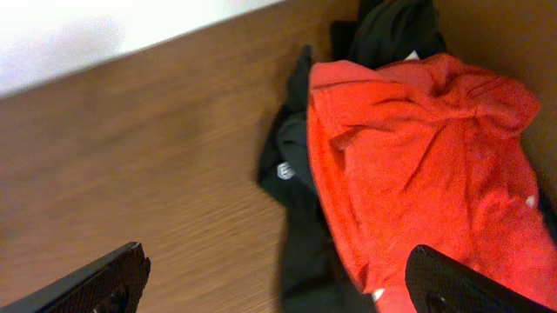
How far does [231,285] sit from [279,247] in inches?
2.24

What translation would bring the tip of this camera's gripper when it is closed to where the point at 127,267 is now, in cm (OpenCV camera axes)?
(-4.4, -0.1, -1.1)

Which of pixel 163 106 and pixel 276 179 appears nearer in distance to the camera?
pixel 276 179

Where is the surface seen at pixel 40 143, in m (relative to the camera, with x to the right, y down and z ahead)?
(-0.253, -0.013, 0.301)

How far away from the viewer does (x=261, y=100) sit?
1.069ft

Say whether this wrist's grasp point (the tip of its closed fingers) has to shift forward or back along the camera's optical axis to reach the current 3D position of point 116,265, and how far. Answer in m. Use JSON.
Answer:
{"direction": "back", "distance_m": 0.017}

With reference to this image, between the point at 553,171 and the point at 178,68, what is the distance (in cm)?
41.8

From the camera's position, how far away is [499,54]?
288mm

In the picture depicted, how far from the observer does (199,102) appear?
1.057ft

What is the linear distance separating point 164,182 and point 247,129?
0.104m

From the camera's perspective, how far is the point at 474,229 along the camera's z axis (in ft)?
0.847

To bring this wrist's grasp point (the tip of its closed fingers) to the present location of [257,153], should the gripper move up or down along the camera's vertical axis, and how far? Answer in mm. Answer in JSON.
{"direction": "up", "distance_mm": 37}

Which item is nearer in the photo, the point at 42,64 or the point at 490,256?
the point at 490,256

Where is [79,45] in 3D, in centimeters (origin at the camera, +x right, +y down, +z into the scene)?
(-21.4, -12.0, 30.5)

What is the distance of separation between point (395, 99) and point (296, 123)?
0.096 meters

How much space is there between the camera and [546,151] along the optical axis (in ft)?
0.927

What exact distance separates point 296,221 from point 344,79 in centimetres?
14.3

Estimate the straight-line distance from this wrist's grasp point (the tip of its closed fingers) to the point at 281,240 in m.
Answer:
0.191

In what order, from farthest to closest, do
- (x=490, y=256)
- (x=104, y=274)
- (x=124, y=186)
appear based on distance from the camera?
(x=124, y=186), (x=490, y=256), (x=104, y=274)

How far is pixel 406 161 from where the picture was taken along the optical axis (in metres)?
0.256

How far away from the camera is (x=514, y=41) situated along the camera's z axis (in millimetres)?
272

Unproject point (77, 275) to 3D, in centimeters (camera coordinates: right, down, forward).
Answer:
(-4.9, 2.9, 6.9)

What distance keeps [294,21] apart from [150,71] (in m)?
0.190

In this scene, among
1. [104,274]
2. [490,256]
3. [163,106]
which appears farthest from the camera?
[163,106]

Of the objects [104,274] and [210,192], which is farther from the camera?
[210,192]

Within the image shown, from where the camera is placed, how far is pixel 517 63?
0.903ft

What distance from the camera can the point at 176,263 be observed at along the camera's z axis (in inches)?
10.61
